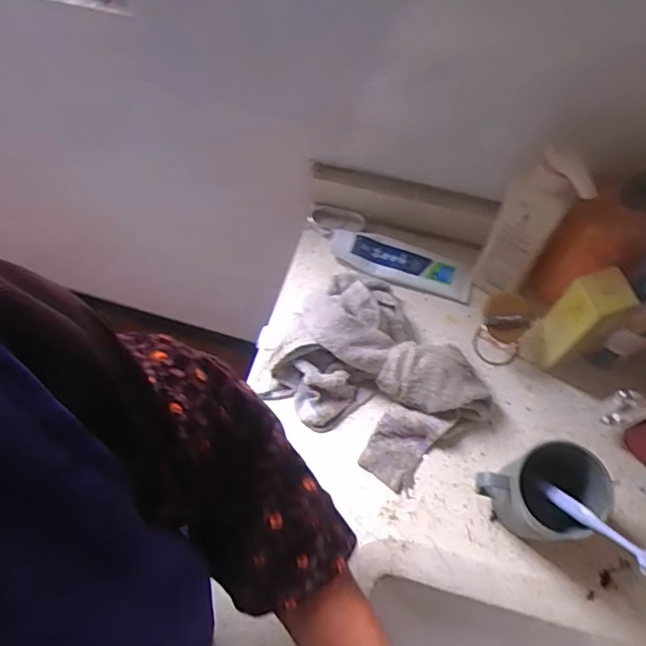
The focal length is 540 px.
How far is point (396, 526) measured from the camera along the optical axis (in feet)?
1.78

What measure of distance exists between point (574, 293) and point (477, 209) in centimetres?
17.1

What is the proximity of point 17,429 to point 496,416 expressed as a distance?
1.613 feet

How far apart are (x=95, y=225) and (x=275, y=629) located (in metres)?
0.72

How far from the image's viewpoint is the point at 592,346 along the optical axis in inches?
22.21

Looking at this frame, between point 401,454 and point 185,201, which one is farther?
point 185,201

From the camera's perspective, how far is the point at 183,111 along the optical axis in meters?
0.76

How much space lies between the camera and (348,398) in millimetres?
592

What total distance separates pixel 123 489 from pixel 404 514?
1.249ft

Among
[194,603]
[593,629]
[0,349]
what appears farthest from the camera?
[593,629]

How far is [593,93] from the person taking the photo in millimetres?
680

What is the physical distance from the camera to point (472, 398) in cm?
54.9

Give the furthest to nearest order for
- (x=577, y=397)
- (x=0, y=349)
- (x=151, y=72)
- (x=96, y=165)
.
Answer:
(x=96, y=165)
(x=151, y=72)
(x=577, y=397)
(x=0, y=349)

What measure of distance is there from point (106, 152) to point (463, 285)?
0.55 metres

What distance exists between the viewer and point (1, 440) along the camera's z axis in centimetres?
18.2

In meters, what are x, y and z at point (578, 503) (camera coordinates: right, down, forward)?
(0.220, 0.155, 0.469)

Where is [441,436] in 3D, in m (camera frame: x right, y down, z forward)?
(0.123, 0.119, 0.570)

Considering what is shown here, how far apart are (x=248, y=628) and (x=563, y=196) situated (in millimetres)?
483

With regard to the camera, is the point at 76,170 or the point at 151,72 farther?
the point at 76,170

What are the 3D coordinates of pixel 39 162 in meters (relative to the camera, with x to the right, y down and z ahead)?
(-0.429, -0.243, 0.823)

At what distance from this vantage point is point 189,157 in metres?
0.84

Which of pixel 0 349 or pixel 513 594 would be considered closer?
pixel 0 349

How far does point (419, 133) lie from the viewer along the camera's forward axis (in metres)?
0.74
